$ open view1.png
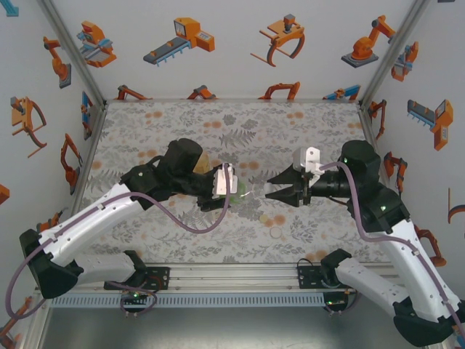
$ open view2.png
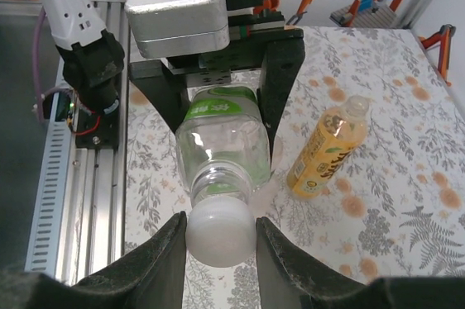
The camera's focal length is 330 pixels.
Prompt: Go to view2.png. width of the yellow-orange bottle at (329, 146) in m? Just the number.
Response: 0.054

